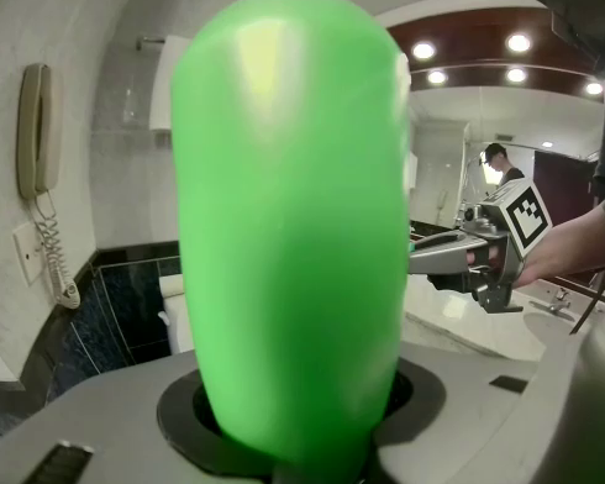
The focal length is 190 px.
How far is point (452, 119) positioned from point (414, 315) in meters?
2.55

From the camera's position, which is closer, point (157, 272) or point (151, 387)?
point (151, 387)

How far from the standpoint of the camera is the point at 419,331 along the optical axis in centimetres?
48.7

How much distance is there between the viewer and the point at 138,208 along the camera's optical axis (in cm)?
52.7

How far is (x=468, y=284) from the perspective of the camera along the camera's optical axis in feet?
0.57

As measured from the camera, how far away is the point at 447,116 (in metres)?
1.64

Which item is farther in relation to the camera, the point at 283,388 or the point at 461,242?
the point at 461,242

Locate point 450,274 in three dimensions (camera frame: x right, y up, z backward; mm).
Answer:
(168, -38, -179)

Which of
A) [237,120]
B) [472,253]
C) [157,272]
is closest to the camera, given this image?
[237,120]

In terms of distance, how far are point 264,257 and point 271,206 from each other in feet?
0.04

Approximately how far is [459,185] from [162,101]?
2739 millimetres

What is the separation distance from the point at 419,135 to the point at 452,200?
924 millimetres

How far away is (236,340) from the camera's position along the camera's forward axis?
0.147 feet

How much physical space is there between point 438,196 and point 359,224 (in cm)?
264.4

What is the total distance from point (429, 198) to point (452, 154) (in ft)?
2.03

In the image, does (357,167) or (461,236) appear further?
(461,236)

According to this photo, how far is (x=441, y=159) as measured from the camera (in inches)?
74.00

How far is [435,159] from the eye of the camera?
192.2 centimetres

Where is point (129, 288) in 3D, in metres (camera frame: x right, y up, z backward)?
(-0.673, -0.185, -0.554)

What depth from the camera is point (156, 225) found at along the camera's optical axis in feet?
1.91

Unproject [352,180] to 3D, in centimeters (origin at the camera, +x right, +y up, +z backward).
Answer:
(1.2, 1.4, -4.2)

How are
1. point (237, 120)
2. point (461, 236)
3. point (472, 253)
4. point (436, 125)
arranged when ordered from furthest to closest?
point (436, 125)
point (461, 236)
point (472, 253)
point (237, 120)

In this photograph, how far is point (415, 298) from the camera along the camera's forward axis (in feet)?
1.96
